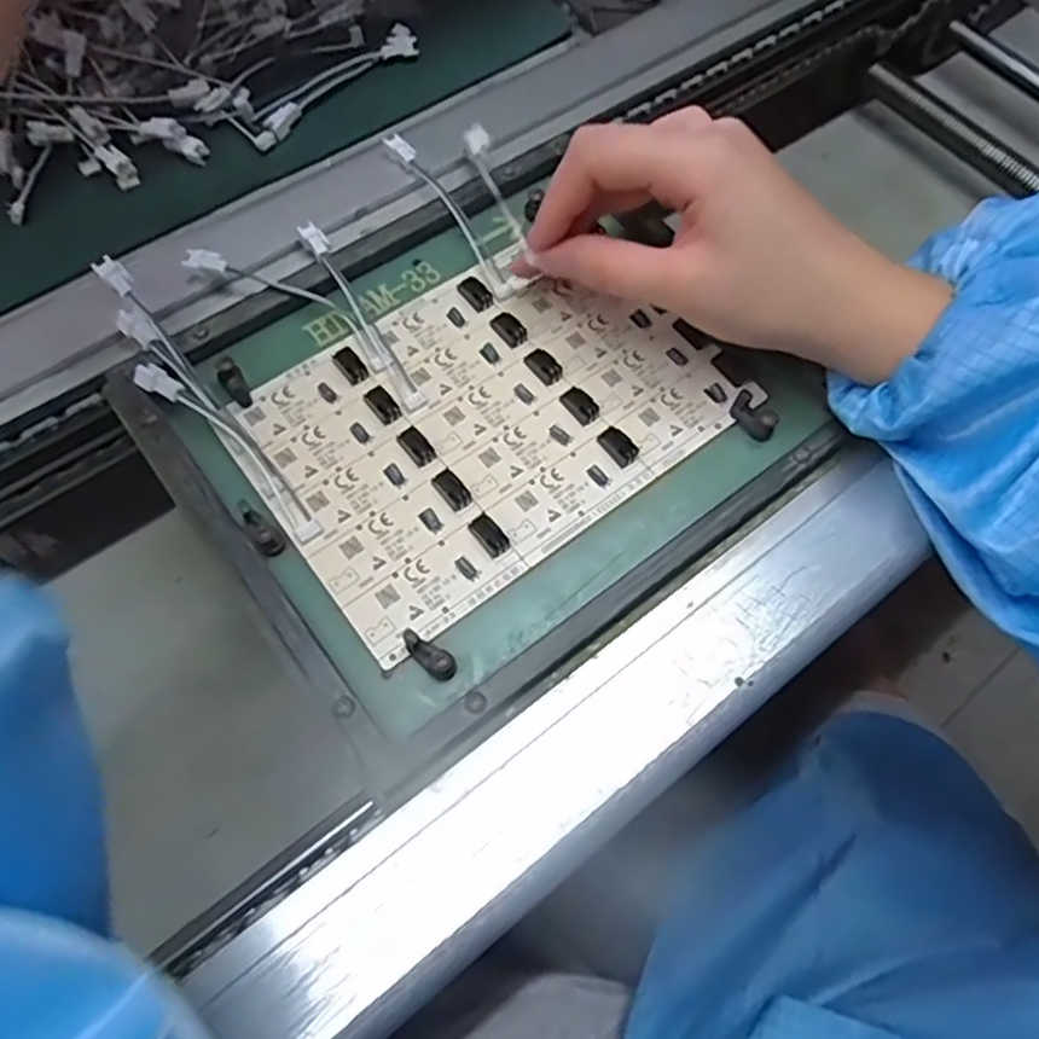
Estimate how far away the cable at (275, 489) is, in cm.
29.4
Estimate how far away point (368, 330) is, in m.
0.317
